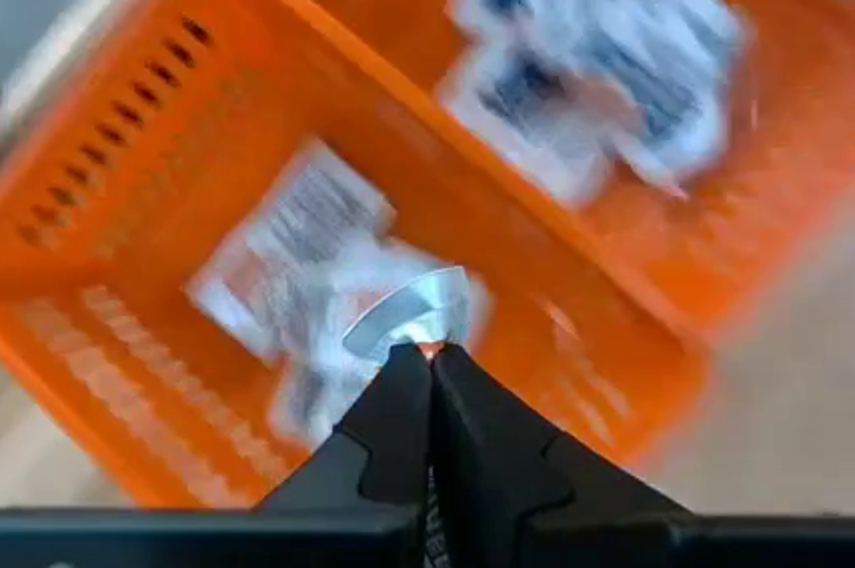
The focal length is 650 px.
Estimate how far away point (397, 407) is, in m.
0.081
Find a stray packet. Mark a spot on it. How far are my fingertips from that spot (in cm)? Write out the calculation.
Where the fingertips would meet: at (438, 387), depth ≈ 11.0 cm
Stray packet: at (323, 211), depth ≈ 18.7 cm
Forward = object depth - fingertip depth = 18.7 - 11.0 = 7.7 cm
Right of the fingertips ≈ -2.6 cm
Down from the fingertips ≈ -3.7 cm
Total distance = √(forward² + right² + down²) = √(7.7² + (-2.6)² + (-3.7)²) = 8.9 cm
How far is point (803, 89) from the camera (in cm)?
17.1
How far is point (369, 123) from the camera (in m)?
0.183
